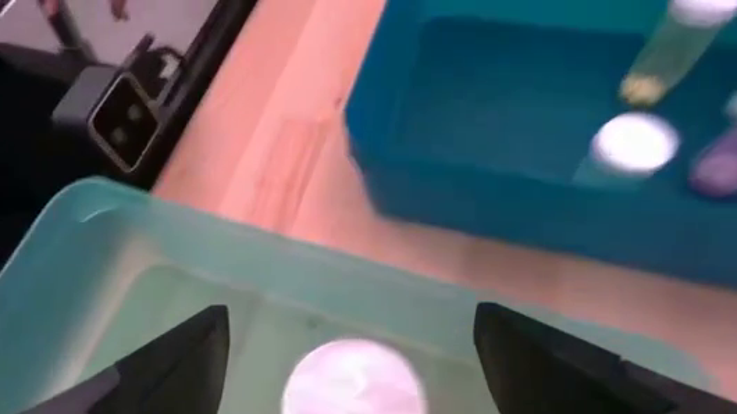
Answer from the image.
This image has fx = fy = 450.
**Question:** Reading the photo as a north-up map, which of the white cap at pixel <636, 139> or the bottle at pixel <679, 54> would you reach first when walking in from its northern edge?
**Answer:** the bottle

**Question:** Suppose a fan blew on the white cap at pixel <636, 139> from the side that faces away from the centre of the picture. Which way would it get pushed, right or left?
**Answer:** left

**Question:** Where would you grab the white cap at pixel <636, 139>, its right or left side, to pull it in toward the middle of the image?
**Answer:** left

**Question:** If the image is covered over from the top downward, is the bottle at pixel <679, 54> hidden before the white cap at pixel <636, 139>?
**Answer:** yes

